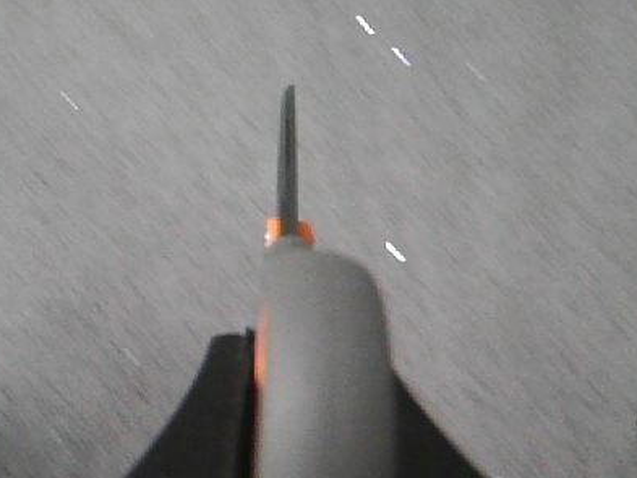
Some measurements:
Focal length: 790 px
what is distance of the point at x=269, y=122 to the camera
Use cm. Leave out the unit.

50.3

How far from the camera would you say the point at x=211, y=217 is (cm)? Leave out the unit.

47.5

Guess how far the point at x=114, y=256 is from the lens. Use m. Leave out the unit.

0.476

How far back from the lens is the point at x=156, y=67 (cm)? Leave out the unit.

55.3

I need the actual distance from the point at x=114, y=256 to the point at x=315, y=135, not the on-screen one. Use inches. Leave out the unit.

5.6

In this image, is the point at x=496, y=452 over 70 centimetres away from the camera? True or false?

False.

